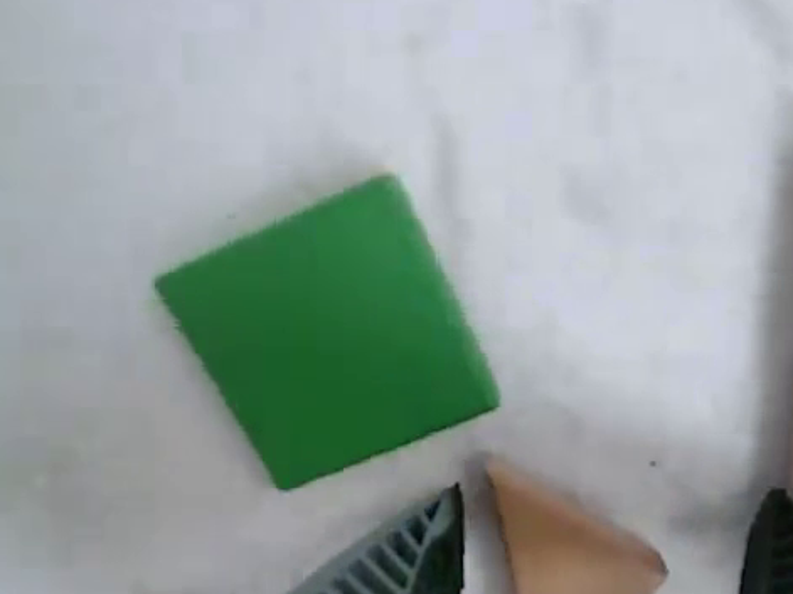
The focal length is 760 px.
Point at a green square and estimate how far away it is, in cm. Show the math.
Position in the image: (327, 327)
Endpoints: (274, 222), (380, 453)
Apparent span = √((380 − 274)² + (453 − 222)²) = 254 px
True span ≈ 3.5 cm
Distance from the camera = focal length × true span / apparent span = 760 × 3.5 / 254 = 10.5 cm
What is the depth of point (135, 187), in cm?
10.6
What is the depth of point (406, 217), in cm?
10.0
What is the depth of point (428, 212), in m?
0.11
